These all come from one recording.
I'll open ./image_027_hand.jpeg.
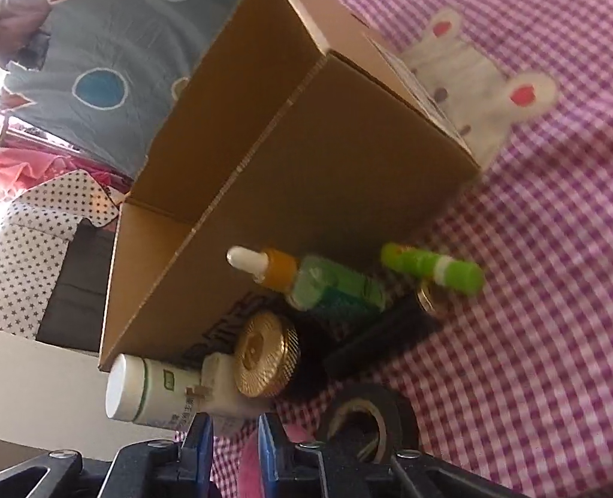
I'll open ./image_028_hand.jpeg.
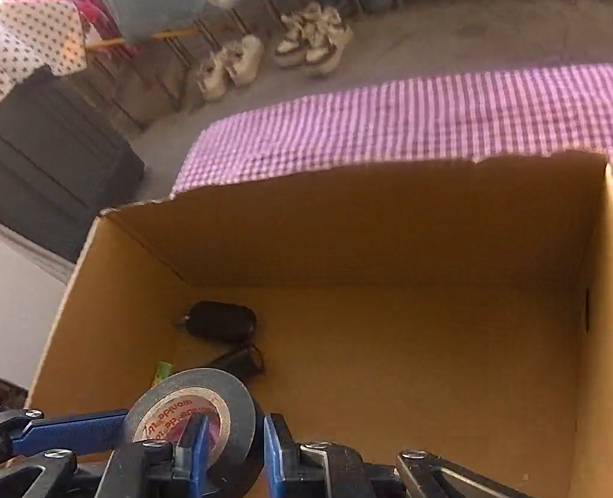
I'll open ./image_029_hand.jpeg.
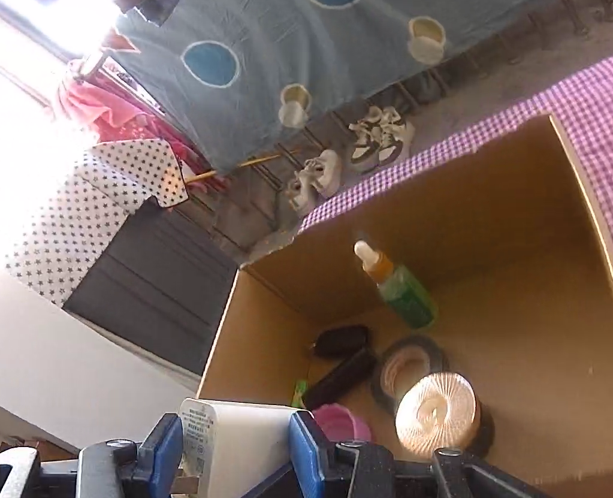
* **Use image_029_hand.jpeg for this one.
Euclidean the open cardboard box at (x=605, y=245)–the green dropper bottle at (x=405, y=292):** 18 centimeters.
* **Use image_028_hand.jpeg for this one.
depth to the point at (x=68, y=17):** 99 centimeters.
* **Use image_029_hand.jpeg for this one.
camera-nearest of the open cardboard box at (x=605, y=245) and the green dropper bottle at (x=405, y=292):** The open cardboard box.
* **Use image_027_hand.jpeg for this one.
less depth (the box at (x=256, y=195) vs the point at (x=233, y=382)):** The box at (x=256, y=195).
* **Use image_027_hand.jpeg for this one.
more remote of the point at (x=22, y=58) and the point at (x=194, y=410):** The point at (x=22, y=58).
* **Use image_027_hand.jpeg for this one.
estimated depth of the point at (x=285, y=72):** 38 centimeters.
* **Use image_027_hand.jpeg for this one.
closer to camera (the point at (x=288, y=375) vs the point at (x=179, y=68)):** The point at (x=288, y=375).
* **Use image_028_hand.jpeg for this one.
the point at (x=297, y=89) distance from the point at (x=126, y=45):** 78 centimeters.
